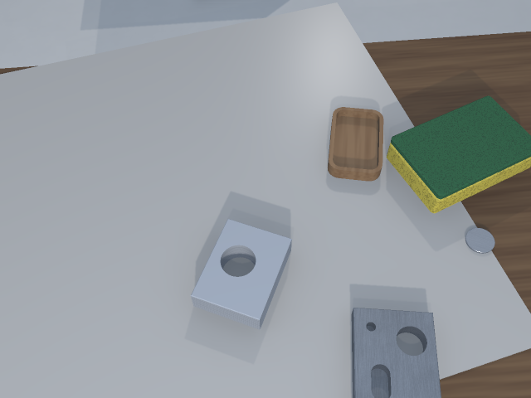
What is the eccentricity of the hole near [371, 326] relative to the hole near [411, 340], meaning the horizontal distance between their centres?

1.1 inches

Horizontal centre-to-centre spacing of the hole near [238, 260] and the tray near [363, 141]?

6.0 inches

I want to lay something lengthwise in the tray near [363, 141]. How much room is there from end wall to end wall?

2.5 inches

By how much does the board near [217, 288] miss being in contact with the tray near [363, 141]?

3.1 inches

